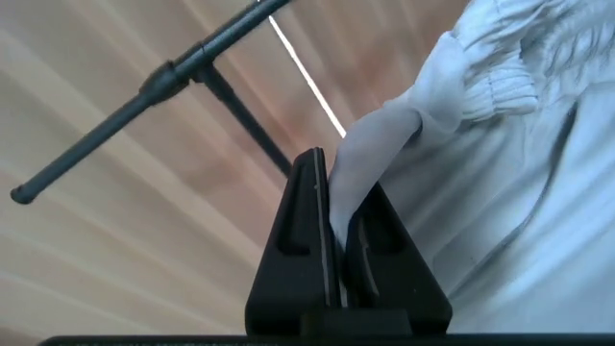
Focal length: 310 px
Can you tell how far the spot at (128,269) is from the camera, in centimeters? 94.0 cm.
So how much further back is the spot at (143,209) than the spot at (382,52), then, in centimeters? Estimated 14.7 cm.
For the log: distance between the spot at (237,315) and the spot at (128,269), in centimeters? 45.9 cm
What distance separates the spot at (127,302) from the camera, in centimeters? Depth: 103.2 cm.
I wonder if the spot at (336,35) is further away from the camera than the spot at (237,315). No
